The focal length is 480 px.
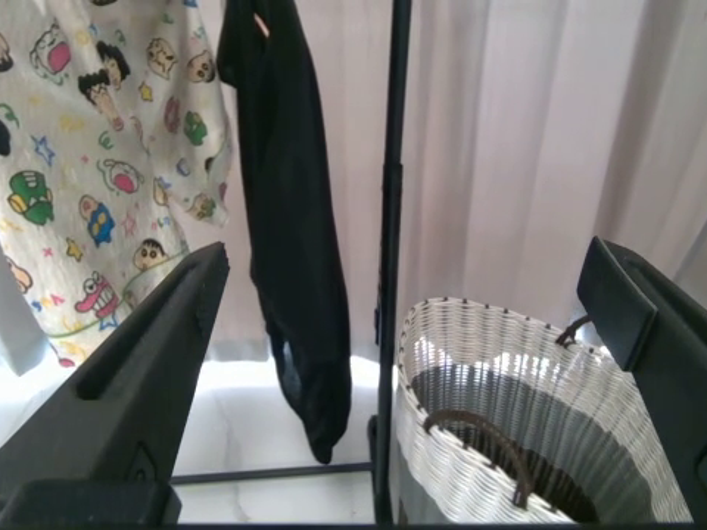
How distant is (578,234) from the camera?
1.07 meters

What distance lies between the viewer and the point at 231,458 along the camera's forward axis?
1.11 m

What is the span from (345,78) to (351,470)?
2.696 ft

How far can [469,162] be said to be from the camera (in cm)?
101.2

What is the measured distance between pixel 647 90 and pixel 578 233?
32.0 cm

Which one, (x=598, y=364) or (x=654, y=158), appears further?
(x=654, y=158)

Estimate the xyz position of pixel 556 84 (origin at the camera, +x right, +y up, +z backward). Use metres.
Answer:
(0.393, 0.350, -0.913)

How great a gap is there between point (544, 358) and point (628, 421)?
0.16m

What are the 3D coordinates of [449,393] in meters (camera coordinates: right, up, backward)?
(0.186, -0.248, -0.915)

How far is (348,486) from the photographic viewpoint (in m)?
1.03

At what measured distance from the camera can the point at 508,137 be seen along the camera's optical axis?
3.167ft

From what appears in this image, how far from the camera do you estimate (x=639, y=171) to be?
1.04 m

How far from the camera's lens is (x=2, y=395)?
1.20 metres

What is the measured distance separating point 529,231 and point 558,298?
216 mm

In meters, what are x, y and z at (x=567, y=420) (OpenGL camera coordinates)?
(0.390, -0.283, -0.856)

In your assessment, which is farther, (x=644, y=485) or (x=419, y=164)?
(x=419, y=164)

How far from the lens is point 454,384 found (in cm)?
91.5

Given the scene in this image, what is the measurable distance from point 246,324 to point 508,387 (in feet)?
2.23

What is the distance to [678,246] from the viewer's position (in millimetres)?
1212

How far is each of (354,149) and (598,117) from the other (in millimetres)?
496
